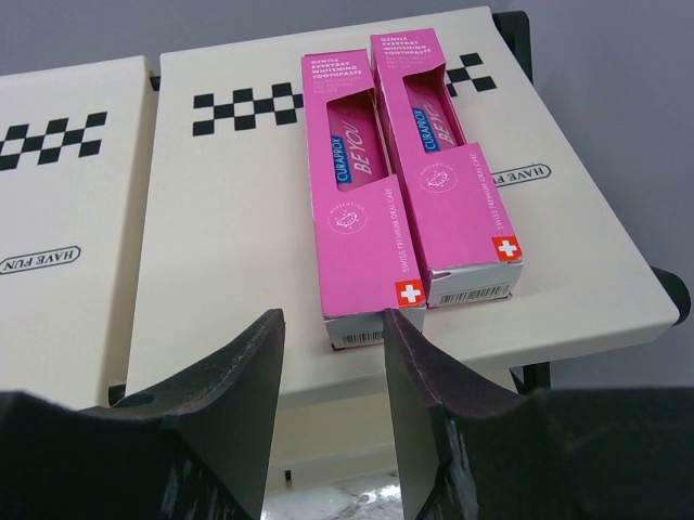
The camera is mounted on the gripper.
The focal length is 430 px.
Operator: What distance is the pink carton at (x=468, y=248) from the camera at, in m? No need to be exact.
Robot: That's 0.15 meters.
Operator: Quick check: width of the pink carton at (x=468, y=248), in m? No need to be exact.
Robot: The pink carton at (x=468, y=248): about 0.04 meters.
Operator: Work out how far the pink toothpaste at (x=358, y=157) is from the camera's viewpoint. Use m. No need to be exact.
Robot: About 0.19 meters from the camera.
